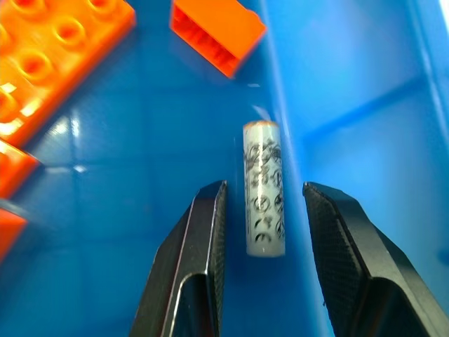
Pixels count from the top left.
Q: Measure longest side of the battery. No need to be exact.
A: ~5 centimetres.
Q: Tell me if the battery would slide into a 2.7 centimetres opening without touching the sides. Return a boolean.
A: True
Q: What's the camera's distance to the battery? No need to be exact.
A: ~9 centimetres.
